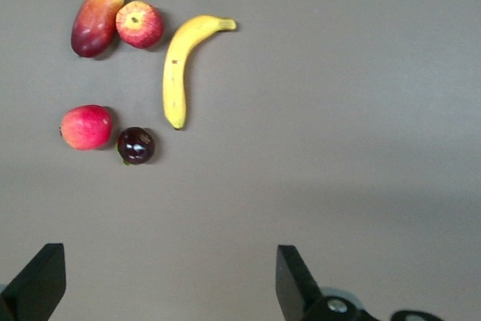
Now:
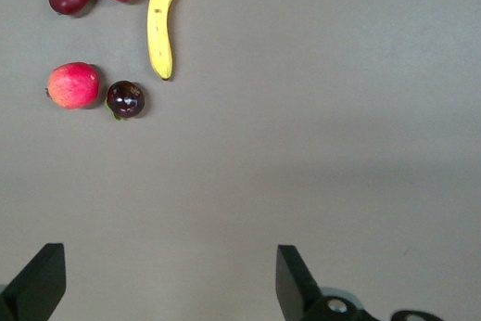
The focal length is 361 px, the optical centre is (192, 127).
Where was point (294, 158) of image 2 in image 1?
[303, 221]
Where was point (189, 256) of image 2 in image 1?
[186, 311]
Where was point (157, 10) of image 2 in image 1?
[174, 61]
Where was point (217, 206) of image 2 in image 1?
[219, 262]
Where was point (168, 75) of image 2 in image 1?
[180, 125]
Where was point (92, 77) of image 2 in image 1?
[105, 121]
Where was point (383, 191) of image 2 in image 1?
[398, 268]
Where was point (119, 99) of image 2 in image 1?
[128, 146]
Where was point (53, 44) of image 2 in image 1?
[72, 83]
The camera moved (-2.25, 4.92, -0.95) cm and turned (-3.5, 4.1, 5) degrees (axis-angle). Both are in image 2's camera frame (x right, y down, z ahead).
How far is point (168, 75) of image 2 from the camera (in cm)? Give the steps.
Same point in image 1: (180, 125)
Lens distortion: small
With the camera's turn undone = (180, 125) rotated by (3.5, -4.1, -5) degrees = (153, 105)
Parallax in y = 105 - 75 = 30 px
Pixels from centre = 105 - 127 = -22 px
Depth = (focal length * move down - pixels from centre * move ahead) / parallax = (361 * 4.92 - (-22) * (-0.95)) / 30 = (1776.12 - 20.9) / 30 = 1755.22 / 30 = 58.5 cm
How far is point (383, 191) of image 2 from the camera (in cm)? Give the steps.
Same point in image 1: (398, 268)
Lens distortion: small
With the camera's turn undone = (398, 268) rotated by (3.5, -4.1, -5) degrees = (371, 222)
Parallax in y = 222 - 191 = 31 px
Pixels from centre = 222 - 127 = 95 px
Depth = (focal length * move down - pixels from centre * move ahead) / parallax = (361 * 4.92 - 95 * (-0.95)) / 31 = (1776.12 - (-90.25)) / 31 = 1866.37 / 31 = 60.2 cm
